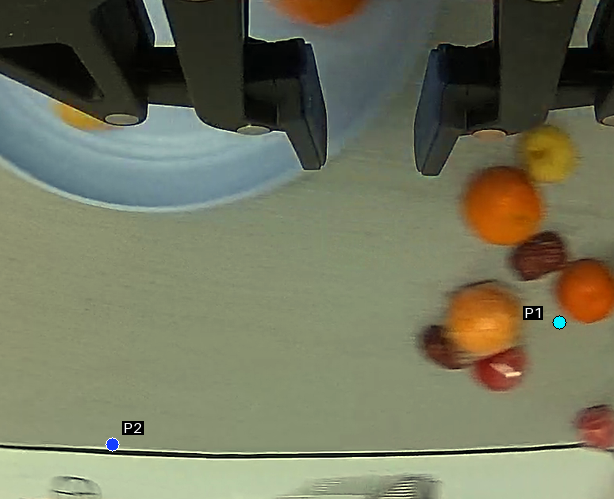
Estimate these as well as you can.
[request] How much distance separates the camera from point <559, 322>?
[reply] Roughly 13.6 inches.
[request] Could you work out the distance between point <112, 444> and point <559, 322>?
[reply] Roughly 11.8 inches.
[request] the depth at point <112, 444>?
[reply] Roughly 14.3 inches.
